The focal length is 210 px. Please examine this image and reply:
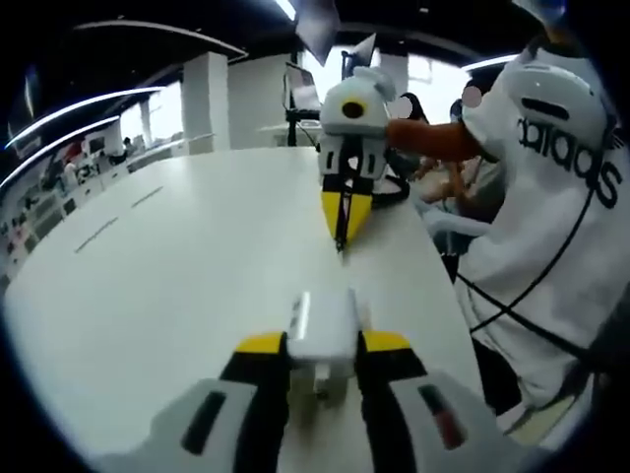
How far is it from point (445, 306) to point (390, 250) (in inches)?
3.37

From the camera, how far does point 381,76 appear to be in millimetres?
175

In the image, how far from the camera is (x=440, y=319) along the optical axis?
13.3 centimetres

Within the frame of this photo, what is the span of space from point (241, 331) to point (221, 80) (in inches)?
198.01

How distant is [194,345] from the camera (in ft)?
0.37

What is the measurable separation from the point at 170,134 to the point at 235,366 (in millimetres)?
5730

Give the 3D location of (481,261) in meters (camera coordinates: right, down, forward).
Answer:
(0.291, 0.045, 0.283)

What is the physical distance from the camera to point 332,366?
8.4 centimetres

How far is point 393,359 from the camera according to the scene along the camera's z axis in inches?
2.87

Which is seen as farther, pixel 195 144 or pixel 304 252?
pixel 195 144

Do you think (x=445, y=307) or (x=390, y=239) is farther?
(x=390, y=239)

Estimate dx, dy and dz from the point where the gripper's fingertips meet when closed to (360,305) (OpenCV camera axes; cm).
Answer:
(3.5, 0.3, 2.7)

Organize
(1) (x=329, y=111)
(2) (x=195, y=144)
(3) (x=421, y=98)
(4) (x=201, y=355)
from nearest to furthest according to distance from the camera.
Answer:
(4) (x=201, y=355) → (1) (x=329, y=111) → (2) (x=195, y=144) → (3) (x=421, y=98)

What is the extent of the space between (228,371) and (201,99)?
15.494 ft

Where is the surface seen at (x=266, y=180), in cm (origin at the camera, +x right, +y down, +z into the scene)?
(-10.6, -11.2, 40.0)

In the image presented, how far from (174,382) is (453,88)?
5267 millimetres

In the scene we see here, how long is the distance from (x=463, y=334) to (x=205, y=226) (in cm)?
30.9

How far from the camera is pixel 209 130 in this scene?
133.06 inches

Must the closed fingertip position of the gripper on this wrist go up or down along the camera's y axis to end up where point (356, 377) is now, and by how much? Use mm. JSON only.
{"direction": "down", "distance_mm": 34}

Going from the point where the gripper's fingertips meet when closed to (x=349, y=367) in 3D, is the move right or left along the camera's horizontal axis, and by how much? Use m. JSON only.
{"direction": "right", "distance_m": 0.017}

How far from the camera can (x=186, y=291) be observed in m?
0.15

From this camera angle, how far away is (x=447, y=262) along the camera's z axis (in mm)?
391

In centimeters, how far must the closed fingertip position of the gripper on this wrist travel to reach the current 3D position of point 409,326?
7.1

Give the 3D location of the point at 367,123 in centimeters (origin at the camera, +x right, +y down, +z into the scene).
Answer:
(5.4, -12.5, 20.1)

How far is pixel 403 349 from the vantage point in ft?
0.26

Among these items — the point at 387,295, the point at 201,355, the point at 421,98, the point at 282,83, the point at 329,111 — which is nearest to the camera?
the point at 201,355

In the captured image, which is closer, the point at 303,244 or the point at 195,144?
the point at 303,244
